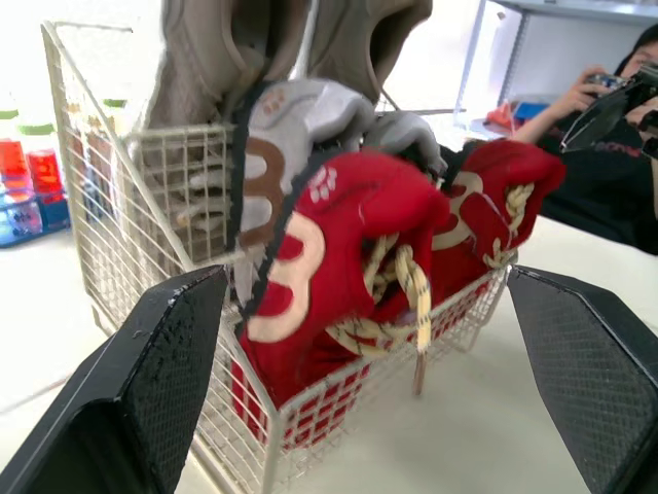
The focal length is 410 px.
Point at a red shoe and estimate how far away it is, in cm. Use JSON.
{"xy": [362, 196], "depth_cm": 15.0}
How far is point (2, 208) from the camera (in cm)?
39.0
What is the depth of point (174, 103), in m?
0.225
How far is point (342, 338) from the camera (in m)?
0.177
